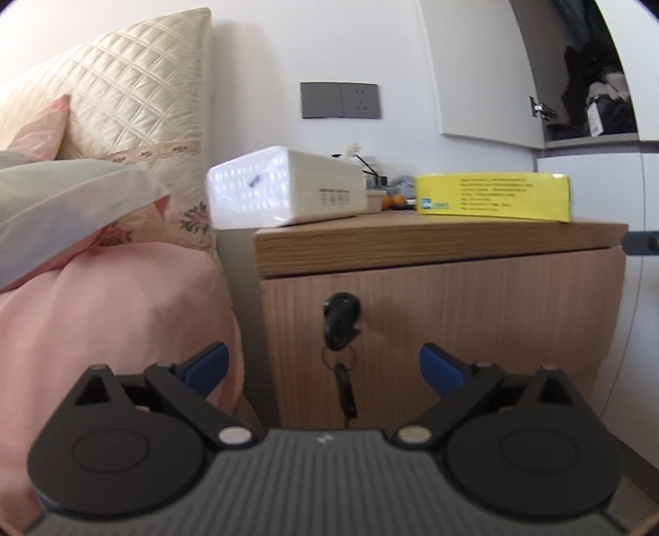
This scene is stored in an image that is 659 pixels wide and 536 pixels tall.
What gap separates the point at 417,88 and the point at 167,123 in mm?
534

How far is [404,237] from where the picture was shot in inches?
7.10

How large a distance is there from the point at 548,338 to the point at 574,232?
4.01 inches

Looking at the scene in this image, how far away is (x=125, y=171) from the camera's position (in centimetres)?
25.4

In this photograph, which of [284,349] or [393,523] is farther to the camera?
[284,349]

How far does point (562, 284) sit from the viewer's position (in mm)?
218

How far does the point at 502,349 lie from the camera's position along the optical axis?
22.0cm

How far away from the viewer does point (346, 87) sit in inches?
22.20

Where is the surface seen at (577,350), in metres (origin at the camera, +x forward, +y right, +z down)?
(0.243, 0.274, 0.084)

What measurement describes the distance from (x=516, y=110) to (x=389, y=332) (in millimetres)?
766

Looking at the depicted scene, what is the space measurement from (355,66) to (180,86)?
14.66 inches

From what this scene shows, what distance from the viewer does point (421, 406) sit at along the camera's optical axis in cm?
21.7

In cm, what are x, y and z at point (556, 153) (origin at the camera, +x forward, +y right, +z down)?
(60.6, 61.9, -32.5)

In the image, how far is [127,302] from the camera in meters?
0.190

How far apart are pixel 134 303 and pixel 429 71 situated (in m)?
0.738

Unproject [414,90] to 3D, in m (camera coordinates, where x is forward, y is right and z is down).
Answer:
(0.586, 0.199, -0.418)

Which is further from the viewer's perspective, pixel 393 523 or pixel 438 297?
pixel 438 297

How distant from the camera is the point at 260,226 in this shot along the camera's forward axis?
21.7 centimetres

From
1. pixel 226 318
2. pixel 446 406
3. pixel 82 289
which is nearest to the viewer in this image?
pixel 446 406

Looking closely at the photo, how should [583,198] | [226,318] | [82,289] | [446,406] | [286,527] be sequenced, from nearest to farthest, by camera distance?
1. [286,527]
2. [446,406]
3. [82,289]
4. [226,318]
5. [583,198]

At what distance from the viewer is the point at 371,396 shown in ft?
0.681

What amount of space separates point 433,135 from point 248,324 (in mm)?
586

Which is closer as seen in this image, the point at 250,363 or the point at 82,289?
the point at 82,289
